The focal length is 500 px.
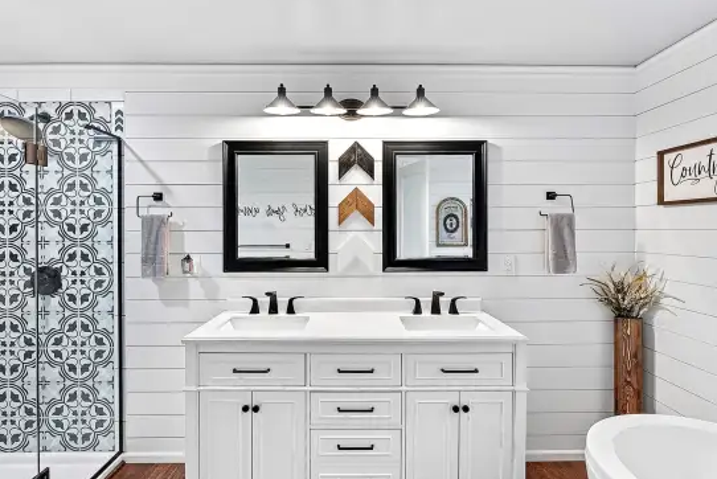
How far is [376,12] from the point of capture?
243 cm

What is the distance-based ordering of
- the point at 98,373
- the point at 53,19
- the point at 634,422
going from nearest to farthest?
the point at 634,422
the point at 53,19
the point at 98,373

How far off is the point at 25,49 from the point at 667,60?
12.0ft

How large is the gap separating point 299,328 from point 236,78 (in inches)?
62.1

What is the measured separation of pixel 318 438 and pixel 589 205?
2147mm

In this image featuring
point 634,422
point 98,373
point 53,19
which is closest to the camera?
point 634,422

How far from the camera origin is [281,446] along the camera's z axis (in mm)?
2385

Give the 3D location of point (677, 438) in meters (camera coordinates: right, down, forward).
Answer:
(1.30, 0.81, 2.04)

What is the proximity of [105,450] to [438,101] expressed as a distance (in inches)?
116

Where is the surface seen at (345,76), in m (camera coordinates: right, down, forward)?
(-0.08, -1.01, 3.11)

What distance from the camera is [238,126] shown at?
311 centimetres

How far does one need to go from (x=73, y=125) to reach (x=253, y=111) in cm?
101

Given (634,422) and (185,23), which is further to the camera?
(185,23)

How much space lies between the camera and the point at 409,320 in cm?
295

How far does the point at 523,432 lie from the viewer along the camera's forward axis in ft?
7.80

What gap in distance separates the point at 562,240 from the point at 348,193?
52.3 inches

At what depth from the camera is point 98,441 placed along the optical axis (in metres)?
2.97

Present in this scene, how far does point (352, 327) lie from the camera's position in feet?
8.62

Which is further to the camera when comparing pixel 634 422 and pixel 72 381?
pixel 72 381

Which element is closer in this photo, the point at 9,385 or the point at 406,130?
the point at 9,385

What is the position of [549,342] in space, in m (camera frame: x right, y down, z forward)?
(1.20, 0.65, 3.15)

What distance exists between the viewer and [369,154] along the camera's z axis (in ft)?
10.2

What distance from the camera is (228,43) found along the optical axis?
9.13ft
